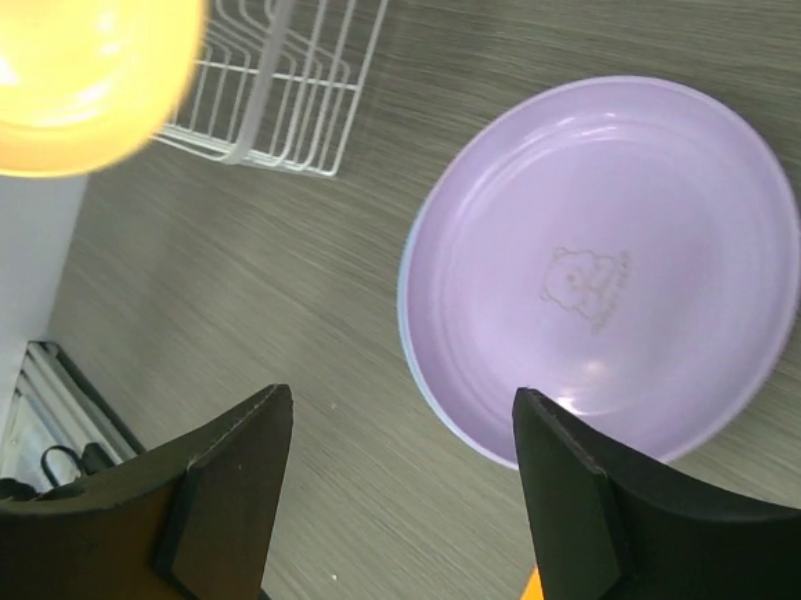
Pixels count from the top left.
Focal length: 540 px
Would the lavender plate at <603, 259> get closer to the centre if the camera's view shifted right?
yes
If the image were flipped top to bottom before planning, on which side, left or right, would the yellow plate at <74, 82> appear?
left
